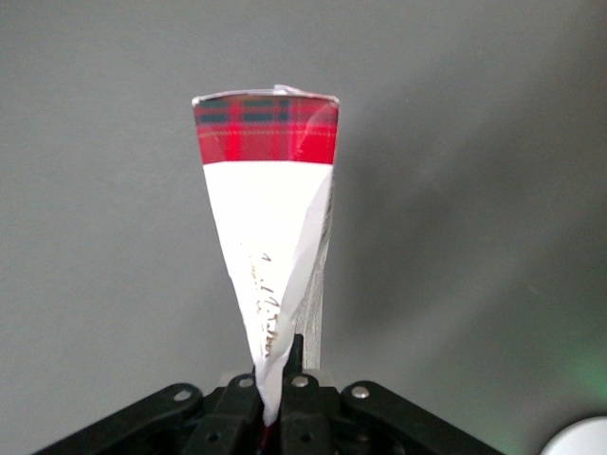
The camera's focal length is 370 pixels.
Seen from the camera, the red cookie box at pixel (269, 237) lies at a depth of 11.4 centimetres.
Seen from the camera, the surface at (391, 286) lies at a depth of 39.0 centimetres.
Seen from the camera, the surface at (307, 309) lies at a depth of 16.4 centimetres.
